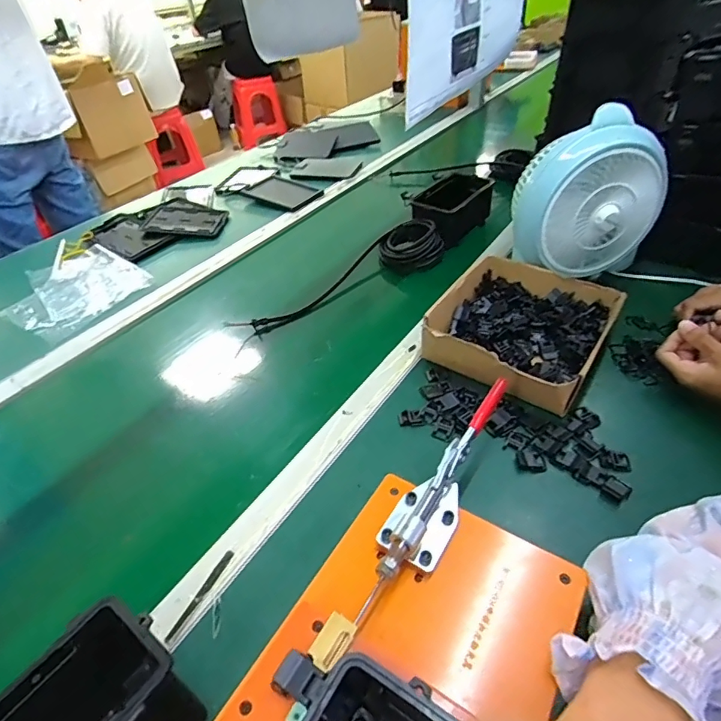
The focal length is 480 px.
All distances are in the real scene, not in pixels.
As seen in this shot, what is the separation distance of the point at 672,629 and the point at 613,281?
623 millimetres

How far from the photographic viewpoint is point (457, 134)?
1.560 m

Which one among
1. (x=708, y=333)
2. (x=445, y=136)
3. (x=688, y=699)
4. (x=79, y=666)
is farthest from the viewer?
(x=445, y=136)

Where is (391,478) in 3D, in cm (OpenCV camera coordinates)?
(2.8, 10.7, 43.3)

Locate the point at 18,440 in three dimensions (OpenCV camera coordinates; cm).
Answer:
(-106.4, 24.9, 148.3)

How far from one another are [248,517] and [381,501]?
0.165 meters

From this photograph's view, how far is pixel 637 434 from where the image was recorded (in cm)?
54.9

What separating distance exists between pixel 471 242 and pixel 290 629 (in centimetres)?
82.3

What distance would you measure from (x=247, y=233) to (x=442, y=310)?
1.760 ft

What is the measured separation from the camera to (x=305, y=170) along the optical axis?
1200 millimetres

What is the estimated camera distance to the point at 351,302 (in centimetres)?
95.4

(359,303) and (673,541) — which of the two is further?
(359,303)

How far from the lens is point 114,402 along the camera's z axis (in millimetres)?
1623

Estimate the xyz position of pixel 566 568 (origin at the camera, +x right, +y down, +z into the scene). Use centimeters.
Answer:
(15.9, 16.1, 36.8)

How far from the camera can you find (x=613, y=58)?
68.7 cm

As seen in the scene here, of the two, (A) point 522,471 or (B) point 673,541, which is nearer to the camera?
(B) point 673,541

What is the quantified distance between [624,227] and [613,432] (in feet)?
1.094

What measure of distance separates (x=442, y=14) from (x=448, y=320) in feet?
1.153

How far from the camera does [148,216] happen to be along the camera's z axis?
101.6cm

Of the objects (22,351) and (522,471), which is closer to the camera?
(522,471)

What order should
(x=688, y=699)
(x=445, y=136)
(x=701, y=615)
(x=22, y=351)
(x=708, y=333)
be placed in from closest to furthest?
(x=688, y=699) < (x=701, y=615) < (x=708, y=333) < (x=22, y=351) < (x=445, y=136)

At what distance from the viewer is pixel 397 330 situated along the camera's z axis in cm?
98.9

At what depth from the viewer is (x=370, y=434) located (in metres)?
0.576
